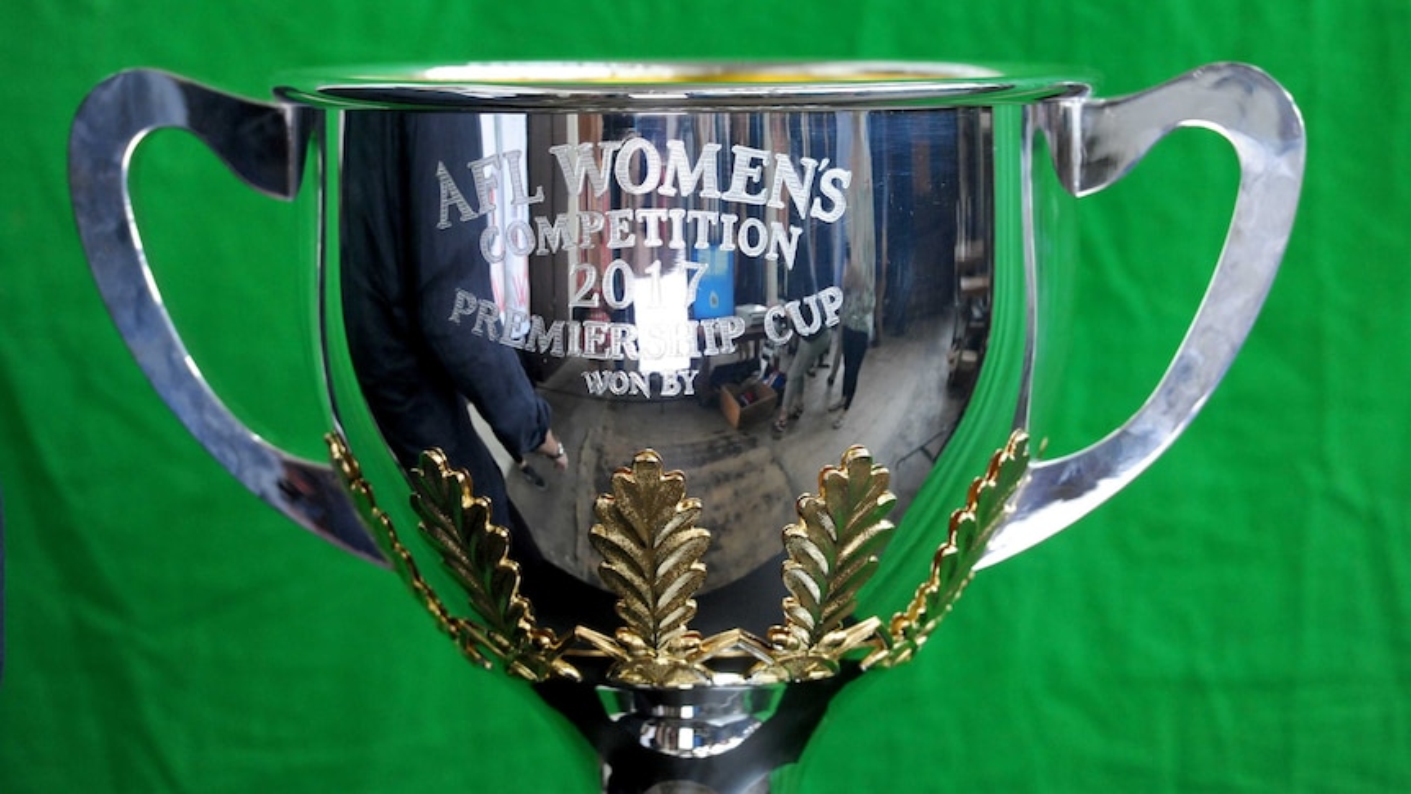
Let me know the length of the gold leaf ornament at <652, 573>. Round it. Spell it out. -> two inches
Planning a pinch grasp on the gold leaf ornament at <652, 573>: how wide is it? Round it. Spell it out. -> one inch
How far does the camera sit from the trophy rim? Round it. Spell it out. -> twenty-three inches
Quick check: how far is the gold leaf ornament at <652, 573> from the trophy rim at <681, 87>? Round it. Spell it out. -> five inches
The trophy rim — real length? Round it. Spell it out. -> eight inches
